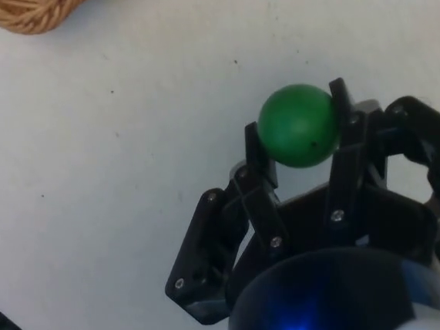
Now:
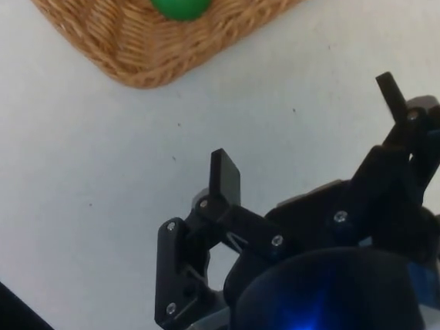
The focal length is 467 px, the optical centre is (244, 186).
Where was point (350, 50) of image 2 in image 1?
out of view
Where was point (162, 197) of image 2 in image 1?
[114, 181]
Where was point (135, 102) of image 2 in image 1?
[60, 69]
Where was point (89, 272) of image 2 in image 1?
[60, 274]
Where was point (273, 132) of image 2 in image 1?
[217, 90]
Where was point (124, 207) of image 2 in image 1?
[78, 195]
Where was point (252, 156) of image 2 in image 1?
[201, 124]
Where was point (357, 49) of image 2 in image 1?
out of view
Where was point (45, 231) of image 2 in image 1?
[6, 229]
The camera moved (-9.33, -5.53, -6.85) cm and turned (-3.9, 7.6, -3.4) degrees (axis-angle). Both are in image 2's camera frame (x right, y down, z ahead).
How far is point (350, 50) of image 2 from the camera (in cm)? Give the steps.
Match in image 1: out of view, so can't triangulate
Estimated depth ~ 38.5 cm
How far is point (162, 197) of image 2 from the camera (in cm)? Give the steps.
Match in image 1: (114, 181)
Lens distortion: small
With the camera's turn undone = (114, 181) rotated by (3.9, -7.6, 3.4) degrees = (45, 138)
Disparity in x = 45 - 162 = -117 px
Pixels from centre = 45 - 244 = -199 px
Depth = (focal length * move right - pixels from centre * move ahead) / disparity = (467 * (-9.33) - (-199) * (-6.85)) / (-117) = (-4357.11 - 1363.15) / (-117) = -5720.26 / (-117) = 48.9 cm
